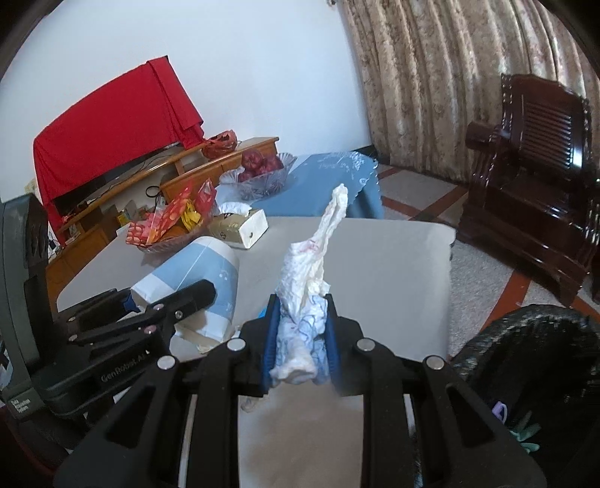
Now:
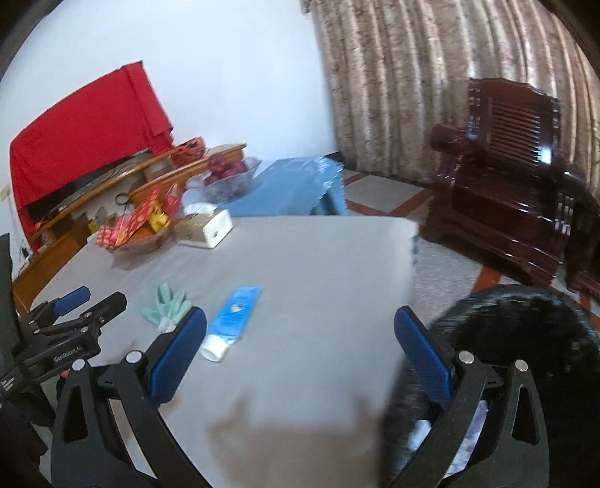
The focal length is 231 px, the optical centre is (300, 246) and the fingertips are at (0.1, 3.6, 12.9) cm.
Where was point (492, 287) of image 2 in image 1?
[526, 306]
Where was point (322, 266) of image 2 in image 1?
[362, 274]
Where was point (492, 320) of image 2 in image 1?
[522, 340]
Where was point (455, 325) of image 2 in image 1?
[489, 346]
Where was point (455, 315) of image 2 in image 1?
[491, 336]
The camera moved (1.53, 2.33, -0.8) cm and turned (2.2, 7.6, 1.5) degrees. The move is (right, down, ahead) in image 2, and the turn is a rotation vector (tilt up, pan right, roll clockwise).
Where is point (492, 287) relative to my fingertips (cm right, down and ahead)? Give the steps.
Same point in image 1: (526, 306)
Lens distortion: too large to triangulate
Estimated depth ≈ 21.3 cm
Right of the camera ≈ 24.3 cm
Down from the camera ≈ 5.3 cm
From the fingertips = (right, down, depth) - fingertips = (24.3, 5.3, 21.3) - (0.1, 3.6, 12.9) = (24.2, 1.7, 8.4) cm
Between the fingers? no
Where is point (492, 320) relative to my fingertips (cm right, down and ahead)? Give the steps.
Same point in image 1: (522, 340)
Lens distortion: too large to triangulate
Estimated depth ≈ 20.2 cm
Right of the camera ≈ 23.9 cm
Down from the camera ≈ 9.2 cm
From the fingertips = (right, down, depth) - fingertips = (23.9, 9.2, 20.2) - (0.1, 3.6, 12.9) = (23.8, 5.6, 7.3) cm
Between the fingers? no
